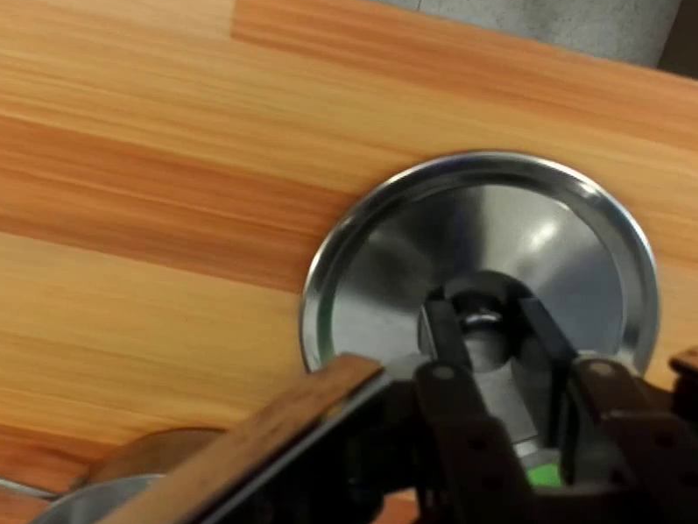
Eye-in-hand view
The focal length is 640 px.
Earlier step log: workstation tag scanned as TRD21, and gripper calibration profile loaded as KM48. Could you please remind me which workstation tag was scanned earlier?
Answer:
The workstation tag scanned earlier was TRD21.
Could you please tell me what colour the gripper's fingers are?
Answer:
The gripper's fingers are black.
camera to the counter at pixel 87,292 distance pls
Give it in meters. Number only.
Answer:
0.179
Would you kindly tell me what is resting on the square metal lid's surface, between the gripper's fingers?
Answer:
The metal lid is actually round rather than square, and its knob is what sits between the gripper's fingers.
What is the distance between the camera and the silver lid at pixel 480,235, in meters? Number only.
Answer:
0.169
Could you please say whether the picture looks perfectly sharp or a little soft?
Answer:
A little soft and blurry.
